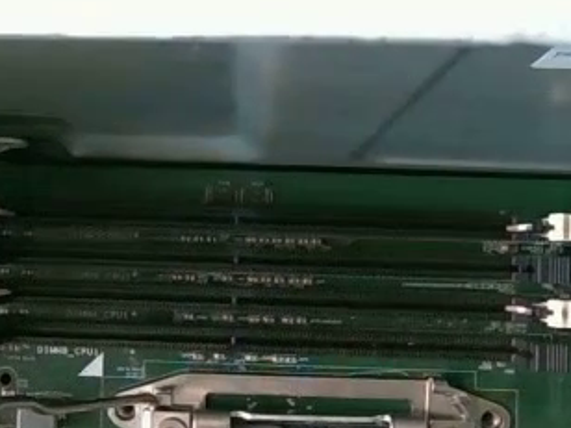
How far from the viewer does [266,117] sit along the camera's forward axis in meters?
0.144

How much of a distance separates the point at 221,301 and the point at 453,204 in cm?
6.5

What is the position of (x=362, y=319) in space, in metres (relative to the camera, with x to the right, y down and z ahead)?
(0.019, 0.027, 0.190)

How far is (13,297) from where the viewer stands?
18.4cm

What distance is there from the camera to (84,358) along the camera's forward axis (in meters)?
0.188

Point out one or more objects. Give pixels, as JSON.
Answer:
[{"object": "thin wire lever", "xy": [36, 404]}]

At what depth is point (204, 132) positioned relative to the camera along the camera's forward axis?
0.557 feet

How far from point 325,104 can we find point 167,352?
0.092 metres

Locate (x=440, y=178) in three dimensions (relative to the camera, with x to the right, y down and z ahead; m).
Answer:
(0.040, -0.009, 0.194)

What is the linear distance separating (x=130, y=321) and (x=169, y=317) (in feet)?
0.033

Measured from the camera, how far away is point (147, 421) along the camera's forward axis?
0.182 metres

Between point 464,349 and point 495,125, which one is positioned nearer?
point 495,125

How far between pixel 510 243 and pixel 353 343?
0.047 meters

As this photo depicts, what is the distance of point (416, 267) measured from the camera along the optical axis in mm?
191

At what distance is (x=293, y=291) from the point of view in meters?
0.189

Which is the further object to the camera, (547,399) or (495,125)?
(547,399)

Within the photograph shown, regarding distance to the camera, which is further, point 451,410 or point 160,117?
point 451,410

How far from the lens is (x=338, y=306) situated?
190 millimetres
